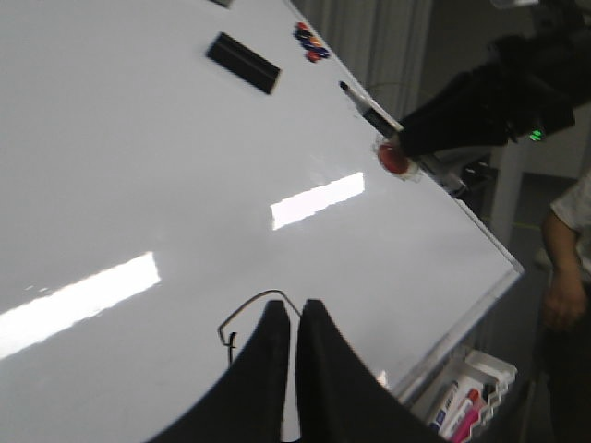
**Using depth, how far is point column 175, row 349 from point column 485, row 236?**
Around 63.2 cm.

**Depth of point column 175, row 349 from the viewer?**
Around 39.8 cm.

**Depth of point column 288, row 199 from the viewer?**
Around 60.8 cm.

